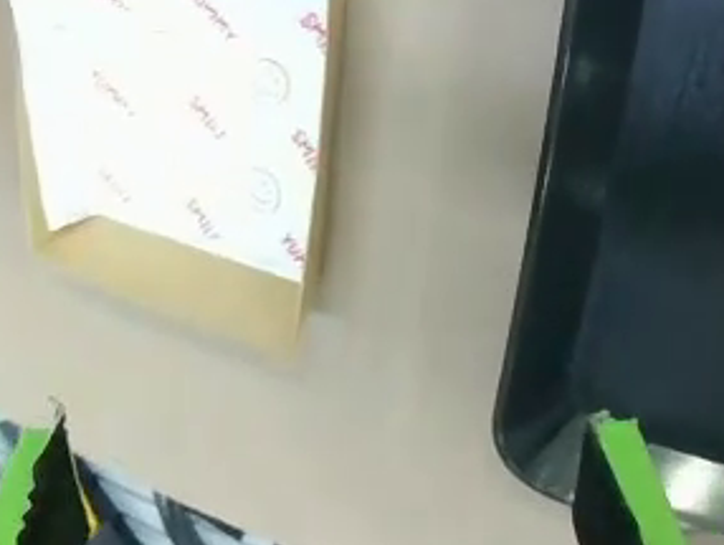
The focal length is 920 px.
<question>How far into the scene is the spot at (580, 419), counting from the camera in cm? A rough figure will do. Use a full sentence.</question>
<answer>In camera coordinates, the spot at (580, 419) has a depth of 32 centimetres.</answer>
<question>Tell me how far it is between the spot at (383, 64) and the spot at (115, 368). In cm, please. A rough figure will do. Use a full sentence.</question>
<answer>Going straight from the spot at (383, 64) to the spot at (115, 368) covers 21 centimetres.</answer>
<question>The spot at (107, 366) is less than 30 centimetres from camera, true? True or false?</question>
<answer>False.</answer>
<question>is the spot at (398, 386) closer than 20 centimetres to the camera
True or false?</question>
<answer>False.</answer>
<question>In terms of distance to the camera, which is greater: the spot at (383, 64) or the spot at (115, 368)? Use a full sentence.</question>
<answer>Comparing the spot at (383, 64) with the spot at (115, 368), the object at greater depth is the spot at (115, 368).</answer>
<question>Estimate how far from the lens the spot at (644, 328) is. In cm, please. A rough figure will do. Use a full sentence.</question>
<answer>Measured from the camera, the spot at (644, 328) is 30 centimetres away.</answer>
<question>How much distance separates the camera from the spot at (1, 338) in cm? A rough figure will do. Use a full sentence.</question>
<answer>Looking through the camera, the spot at (1, 338) is about 46 centimetres away.</answer>
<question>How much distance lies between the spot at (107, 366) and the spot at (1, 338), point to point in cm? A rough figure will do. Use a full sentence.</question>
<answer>The distance from the spot at (107, 366) to the spot at (1, 338) is 7 centimetres.</answer>
